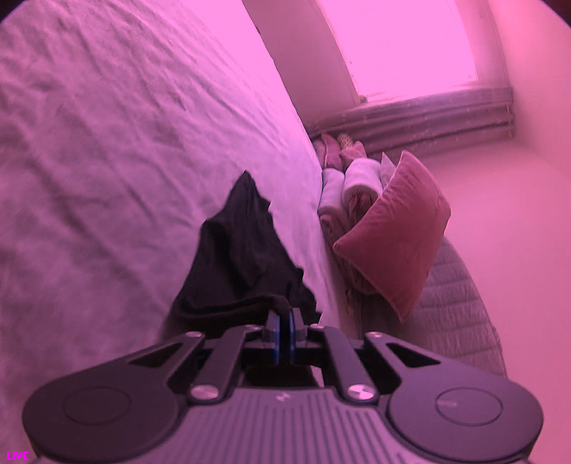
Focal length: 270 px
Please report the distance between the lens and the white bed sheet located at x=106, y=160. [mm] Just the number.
174
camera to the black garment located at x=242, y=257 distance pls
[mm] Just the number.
360
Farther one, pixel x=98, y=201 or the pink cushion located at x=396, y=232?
pink cushion located at x=396, y=232
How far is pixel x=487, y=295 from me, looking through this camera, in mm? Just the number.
1062
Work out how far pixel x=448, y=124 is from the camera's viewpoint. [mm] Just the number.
1945
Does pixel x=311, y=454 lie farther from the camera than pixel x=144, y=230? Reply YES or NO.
NO
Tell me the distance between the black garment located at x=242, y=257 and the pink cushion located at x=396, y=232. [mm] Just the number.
699
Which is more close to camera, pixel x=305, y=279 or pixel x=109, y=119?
pixel x=109, y=119
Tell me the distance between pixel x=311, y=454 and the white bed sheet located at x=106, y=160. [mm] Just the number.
230
